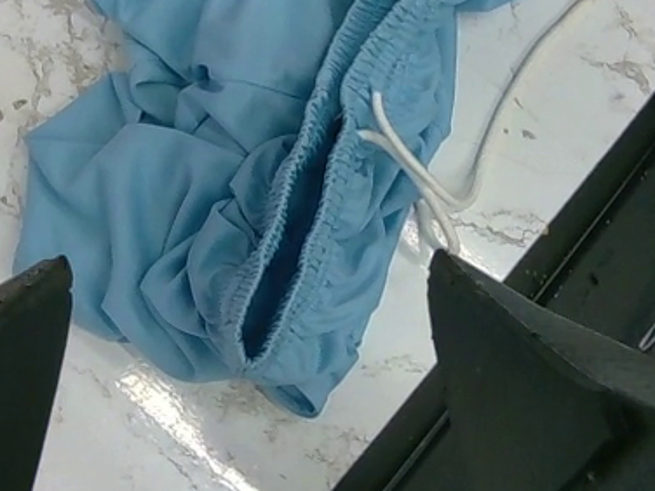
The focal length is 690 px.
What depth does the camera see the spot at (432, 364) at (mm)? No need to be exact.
about 439 millimeters
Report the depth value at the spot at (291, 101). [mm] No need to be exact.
about 390 millimeters
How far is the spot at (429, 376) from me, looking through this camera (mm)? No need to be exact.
about 441 millimeters
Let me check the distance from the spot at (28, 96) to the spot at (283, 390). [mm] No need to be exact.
about 243 millimeters
